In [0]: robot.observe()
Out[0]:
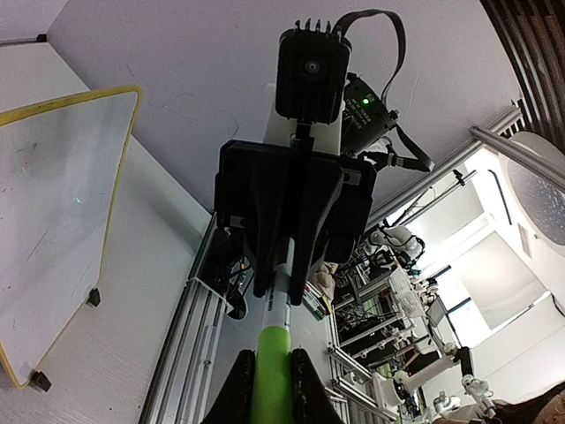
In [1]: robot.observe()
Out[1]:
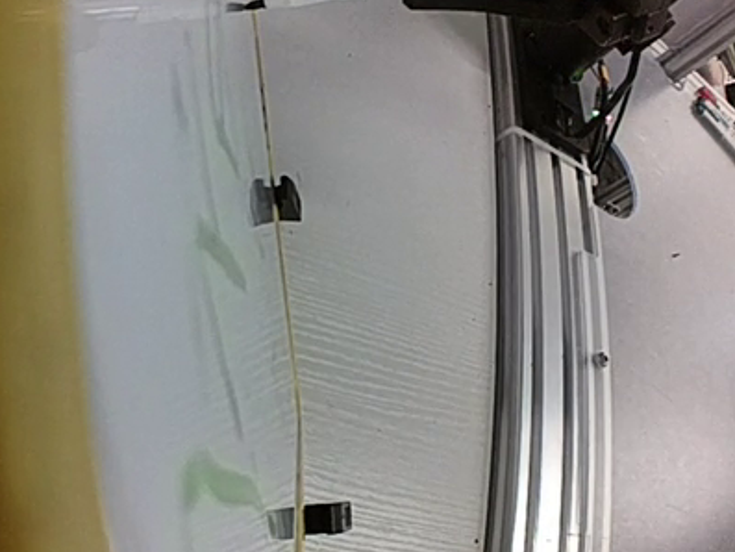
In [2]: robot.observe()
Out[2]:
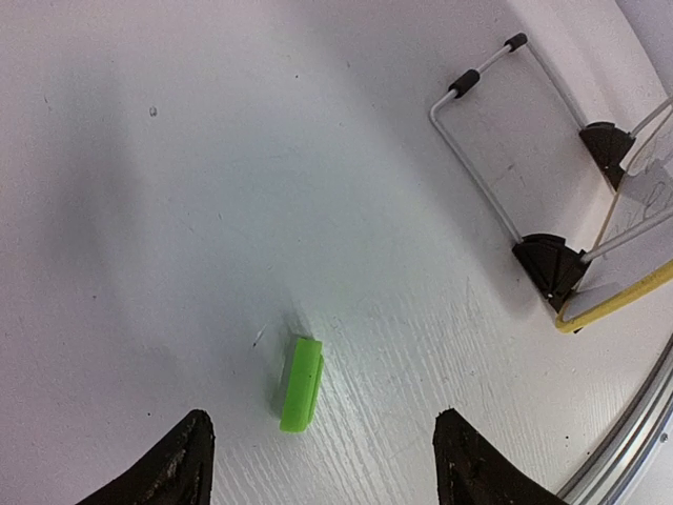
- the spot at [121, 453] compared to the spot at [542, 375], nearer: the spot at [121, 453]
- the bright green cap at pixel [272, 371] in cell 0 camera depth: 0.076 meters
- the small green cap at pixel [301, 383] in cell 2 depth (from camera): 0.144 meters
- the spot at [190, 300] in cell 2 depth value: 0.145 meters
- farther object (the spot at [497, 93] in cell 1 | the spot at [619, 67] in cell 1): the spot at [619, 67] in cell 1
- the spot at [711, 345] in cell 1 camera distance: 0.530 meters
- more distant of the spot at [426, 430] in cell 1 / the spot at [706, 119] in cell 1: the spot at [706, 119] in cell 1
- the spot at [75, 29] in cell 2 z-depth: 0.143 meters
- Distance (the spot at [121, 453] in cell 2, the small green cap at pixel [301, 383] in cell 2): 0.090 meters
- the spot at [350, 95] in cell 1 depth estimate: 0.402 meters
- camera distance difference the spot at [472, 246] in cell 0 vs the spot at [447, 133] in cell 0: 3.908 meters
